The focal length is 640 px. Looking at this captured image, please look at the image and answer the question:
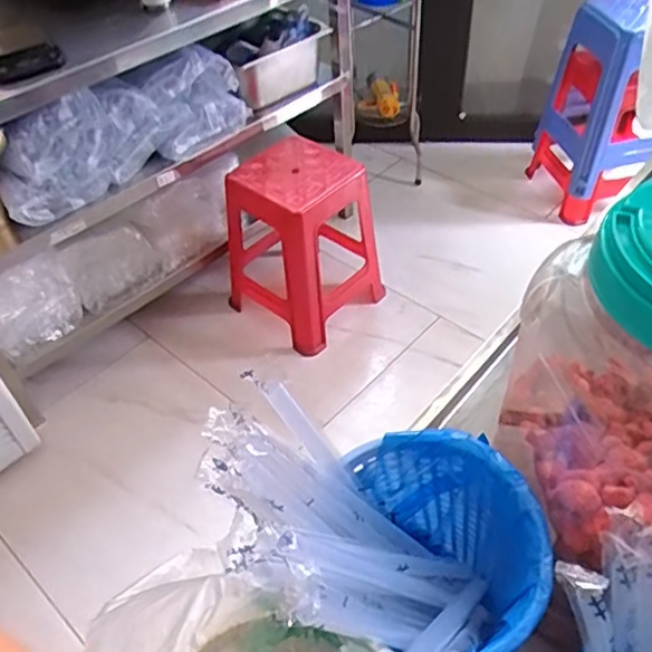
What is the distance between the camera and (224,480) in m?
0.342

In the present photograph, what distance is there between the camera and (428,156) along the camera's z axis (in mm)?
2177

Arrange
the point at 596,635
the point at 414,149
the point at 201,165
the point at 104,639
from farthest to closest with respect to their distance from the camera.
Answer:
the point at 414,149 → the point at 201,165 → the point at 104,639 → the point at 596,635

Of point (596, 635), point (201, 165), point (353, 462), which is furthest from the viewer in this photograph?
point (201, 165)

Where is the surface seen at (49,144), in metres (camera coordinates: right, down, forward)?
(-0.562, -0.369, 1.299)

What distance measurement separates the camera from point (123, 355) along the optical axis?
1672 millimetres

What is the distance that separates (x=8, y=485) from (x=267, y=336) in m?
0.698

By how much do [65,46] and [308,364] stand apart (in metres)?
0.928

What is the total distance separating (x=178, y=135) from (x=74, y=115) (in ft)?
0.843

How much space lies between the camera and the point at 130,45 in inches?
52.87

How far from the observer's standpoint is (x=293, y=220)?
150.6 cm

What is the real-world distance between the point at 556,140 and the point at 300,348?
1137mm

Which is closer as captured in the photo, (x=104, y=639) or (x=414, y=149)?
(x=104, y=639)

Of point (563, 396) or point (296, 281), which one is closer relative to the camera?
point (563, 396)

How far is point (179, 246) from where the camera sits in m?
1.661

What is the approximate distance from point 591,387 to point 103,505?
1278mm

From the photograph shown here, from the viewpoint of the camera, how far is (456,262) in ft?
6.524

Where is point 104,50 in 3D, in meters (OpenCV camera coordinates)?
(-0.439, -0.545, 1.267)

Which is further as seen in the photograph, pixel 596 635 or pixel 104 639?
pixel 104 639

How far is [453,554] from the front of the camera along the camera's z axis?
1.730 ft

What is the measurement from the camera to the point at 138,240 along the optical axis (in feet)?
5.263

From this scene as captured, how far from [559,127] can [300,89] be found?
0.884m

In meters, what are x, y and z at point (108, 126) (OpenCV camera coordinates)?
(-0.476, -0.437, 1.401)
